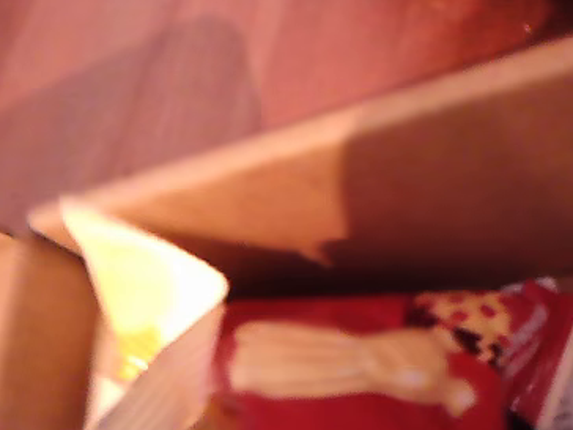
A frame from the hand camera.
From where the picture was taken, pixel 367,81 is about 19.4 centimetres away.
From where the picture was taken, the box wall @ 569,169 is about 10.7 centimetres away.
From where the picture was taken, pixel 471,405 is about 9.6 centimetres away.
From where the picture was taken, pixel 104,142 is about 24.6 centimetres away.
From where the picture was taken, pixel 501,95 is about 9.3 centimetres away.
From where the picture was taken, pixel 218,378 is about 9.8 centimetres away.
